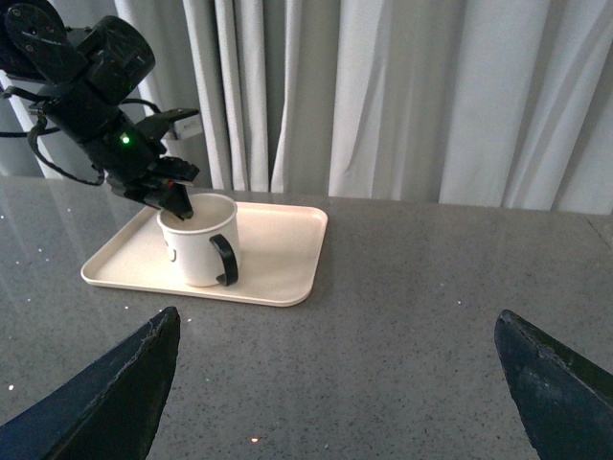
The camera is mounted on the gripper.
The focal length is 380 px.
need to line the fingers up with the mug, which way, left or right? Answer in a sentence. To line up with the mug, the gripper must shift left.
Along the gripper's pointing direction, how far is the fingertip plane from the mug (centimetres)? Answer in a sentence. Measured along the approach axis, the fingertips are short of the mug by 28.7 cm.
